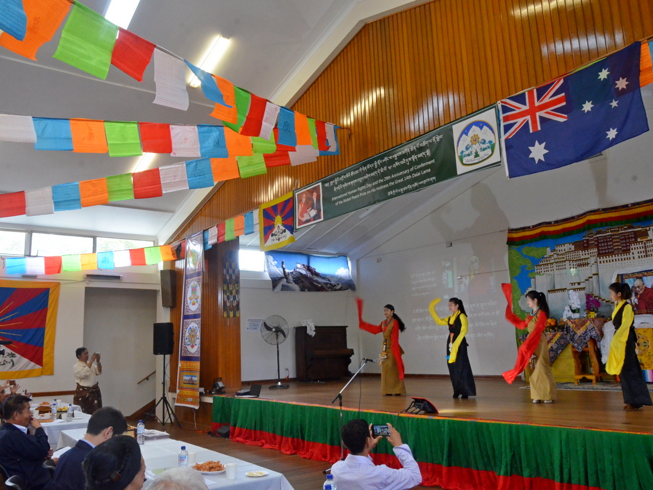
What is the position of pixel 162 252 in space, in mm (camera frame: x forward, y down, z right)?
(10026, 148, -3260)

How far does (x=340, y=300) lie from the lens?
13.4 meters

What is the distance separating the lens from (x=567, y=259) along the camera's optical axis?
956cm

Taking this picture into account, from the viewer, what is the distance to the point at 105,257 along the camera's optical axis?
9342 millimetres

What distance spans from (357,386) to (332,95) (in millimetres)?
5583

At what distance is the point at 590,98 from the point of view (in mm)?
4335

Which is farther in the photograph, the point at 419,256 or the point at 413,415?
the point at 419,256

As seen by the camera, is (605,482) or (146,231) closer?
(605,482)

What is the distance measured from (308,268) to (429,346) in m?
3.45

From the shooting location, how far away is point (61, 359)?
32.9 ft

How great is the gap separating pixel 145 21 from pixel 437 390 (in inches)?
273

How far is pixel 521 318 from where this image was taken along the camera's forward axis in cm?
1006

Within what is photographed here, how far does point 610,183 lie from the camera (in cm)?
912

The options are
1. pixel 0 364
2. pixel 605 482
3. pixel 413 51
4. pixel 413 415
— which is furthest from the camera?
pixel 0 364

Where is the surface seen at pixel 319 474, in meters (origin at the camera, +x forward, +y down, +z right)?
(5.56, 2.51, -0.08)

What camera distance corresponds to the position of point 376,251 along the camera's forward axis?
13.2 metres

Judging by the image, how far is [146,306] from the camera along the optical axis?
1173 cm

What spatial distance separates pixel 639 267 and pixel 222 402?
7322 mm

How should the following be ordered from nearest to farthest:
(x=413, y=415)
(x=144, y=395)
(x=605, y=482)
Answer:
(x=605, y=482)
(x=413, y=415)
(x=144, y=395)

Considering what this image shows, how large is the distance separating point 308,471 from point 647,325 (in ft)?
19.2

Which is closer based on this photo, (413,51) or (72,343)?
(413,51)

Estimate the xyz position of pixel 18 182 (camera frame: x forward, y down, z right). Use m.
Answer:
(8.80, -1.10, -5.43)

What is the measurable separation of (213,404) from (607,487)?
6500 millimetres
